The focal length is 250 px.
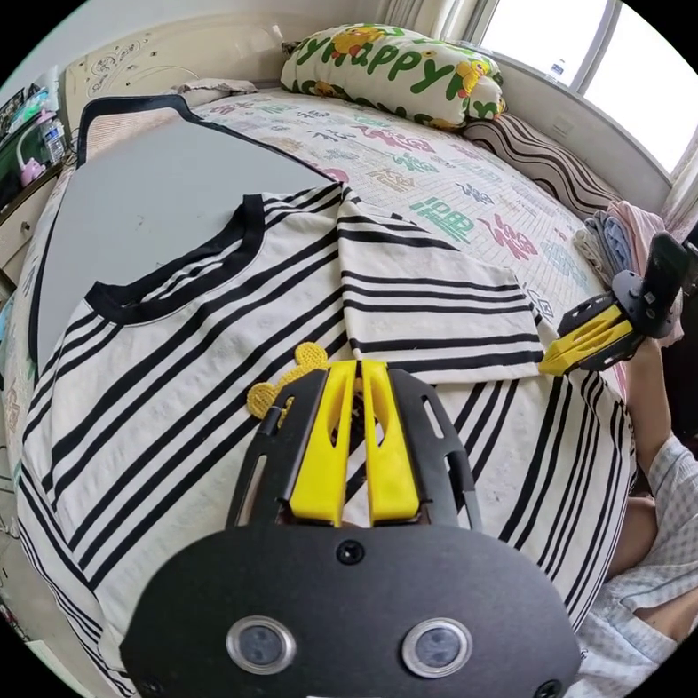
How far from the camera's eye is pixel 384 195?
0.345 m

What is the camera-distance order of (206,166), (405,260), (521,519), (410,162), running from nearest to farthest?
(521,519)
(405,260)
(206,166)
(410,162)

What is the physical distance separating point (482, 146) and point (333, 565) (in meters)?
1.348

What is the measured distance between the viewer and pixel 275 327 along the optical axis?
0.613ft

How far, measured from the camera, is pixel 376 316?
0.205m

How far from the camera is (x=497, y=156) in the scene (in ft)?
2.545

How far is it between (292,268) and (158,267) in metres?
0.144

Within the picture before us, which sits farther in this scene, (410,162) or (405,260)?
(410,162)

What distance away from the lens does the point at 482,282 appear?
253 mm

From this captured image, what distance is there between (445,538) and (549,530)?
0.721ft

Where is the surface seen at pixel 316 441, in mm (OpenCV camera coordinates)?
(-11, 31, 79)

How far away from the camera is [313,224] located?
0.249m

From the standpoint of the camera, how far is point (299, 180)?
1.033 ft

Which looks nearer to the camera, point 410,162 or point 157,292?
point 157,292

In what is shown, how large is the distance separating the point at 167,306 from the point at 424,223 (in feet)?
1.088

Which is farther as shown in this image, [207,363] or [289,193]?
[289,193]

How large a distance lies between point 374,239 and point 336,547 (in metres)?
0.255

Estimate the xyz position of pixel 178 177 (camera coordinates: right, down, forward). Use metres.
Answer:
(-0.295, -0.294, 0.308)

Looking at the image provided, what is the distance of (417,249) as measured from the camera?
252mm

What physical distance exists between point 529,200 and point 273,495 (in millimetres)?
861

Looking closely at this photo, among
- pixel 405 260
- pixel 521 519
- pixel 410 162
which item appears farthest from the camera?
pixel 410 162

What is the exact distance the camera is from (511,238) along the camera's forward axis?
0.363 meters

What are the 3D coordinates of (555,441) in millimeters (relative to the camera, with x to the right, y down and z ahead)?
(203, 90, 183)
